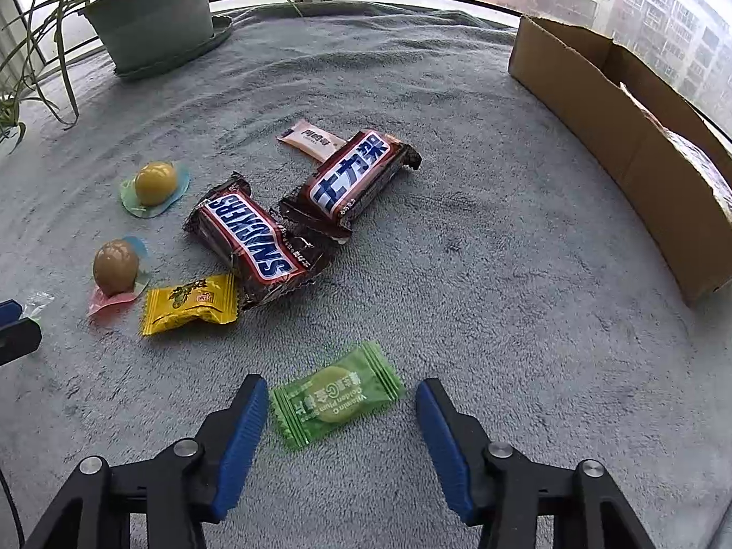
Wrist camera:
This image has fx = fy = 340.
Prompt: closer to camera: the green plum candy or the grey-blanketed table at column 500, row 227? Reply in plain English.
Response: In the depth comparison of the green plum candy and the grey-blanketed table, the closer one is the green plum candy.

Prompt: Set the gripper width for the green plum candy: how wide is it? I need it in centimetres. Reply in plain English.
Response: To fit around the green plum candy, the fingers should spread 2.3cm.

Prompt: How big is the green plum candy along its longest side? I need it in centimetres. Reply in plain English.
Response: Tip to tip, the green plum candy measures about 4.9cm.

